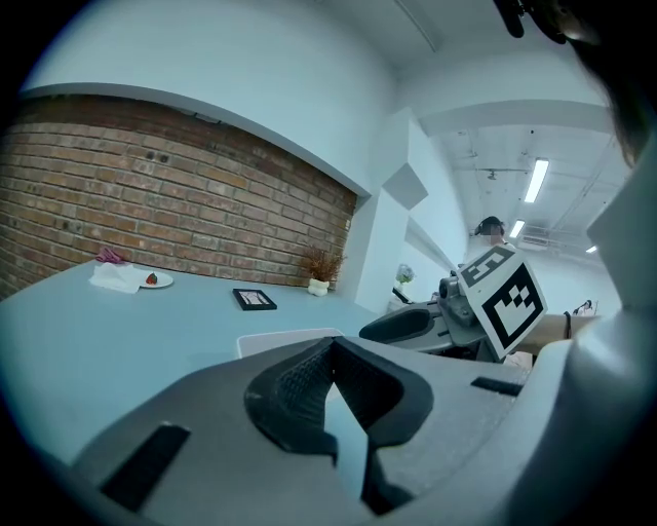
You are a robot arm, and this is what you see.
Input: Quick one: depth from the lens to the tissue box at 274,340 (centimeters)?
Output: 25.2 cm
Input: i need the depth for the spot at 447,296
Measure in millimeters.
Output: 146 mm
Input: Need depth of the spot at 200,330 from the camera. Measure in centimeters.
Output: 25.8 cm
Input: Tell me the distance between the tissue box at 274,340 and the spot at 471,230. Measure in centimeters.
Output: 530.5 cm
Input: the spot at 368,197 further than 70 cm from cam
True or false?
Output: true
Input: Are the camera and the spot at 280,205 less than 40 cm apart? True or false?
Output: false
